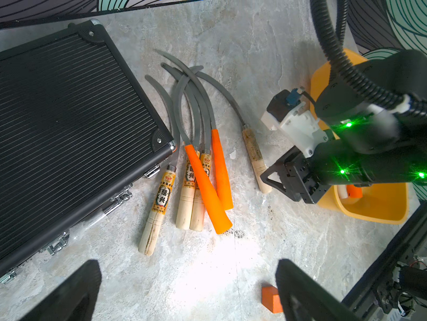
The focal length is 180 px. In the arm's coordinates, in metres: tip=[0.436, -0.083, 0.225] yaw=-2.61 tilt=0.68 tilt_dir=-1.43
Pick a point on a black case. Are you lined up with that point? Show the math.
Black case: at (46, 139)
Going straight down, the gripper lands at: (150, 217)
Gap right in the picture ≈ -0.130 m
Gap up in the picture ≈ 0.095 m
Picture right, in the arm's axes = (cos(yaw), sin(yaw)) = (cos(-2.61), sin(-2.61)) = (-0.862, -0.507)
Picture up, in the arm's axes = (-sin(yaw), cos(yaw)) = (0.507, -0.862)
Move = gap right × picture right + gap up × picture up = -0.130 × (-0.862, -0.507) + 0.095 × (0.507, -0.862) = (0.160, -0.016) m
Goal = tip + move = (0.436, -0.083) + (0.160, -0.016) = (0.596, -0.099) m
Length of the move = √(0.160² + (-0.016)²) = 0.161 m
Lined up (within 0.02 m)? 0.161 ≥ 0.02, so no
